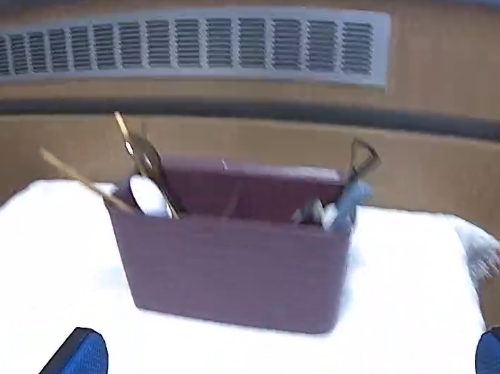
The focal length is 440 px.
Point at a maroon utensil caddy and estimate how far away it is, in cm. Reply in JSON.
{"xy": [232, 260], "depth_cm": 31.0}
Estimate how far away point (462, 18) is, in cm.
40.6
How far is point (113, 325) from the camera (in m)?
0.341
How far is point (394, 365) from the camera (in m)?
0.313
